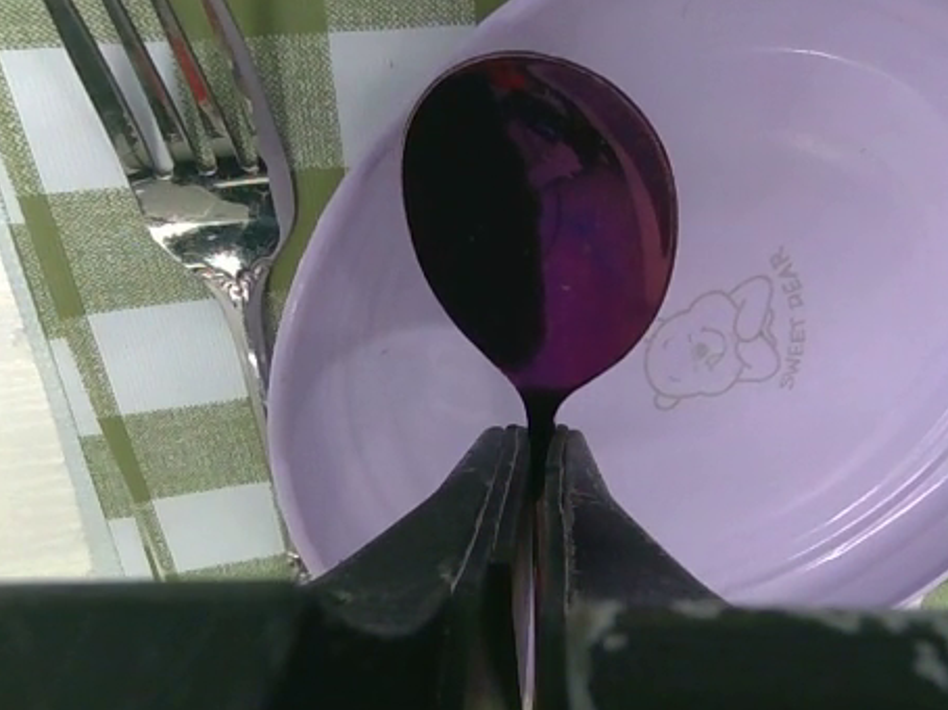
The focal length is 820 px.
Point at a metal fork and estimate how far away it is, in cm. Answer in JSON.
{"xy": [216, 201], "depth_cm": 14.5}
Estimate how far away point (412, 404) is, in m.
0.179
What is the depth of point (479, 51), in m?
0.125
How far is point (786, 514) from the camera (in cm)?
22.9
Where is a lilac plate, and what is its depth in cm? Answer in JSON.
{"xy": [907, 97], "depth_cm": 16.2}
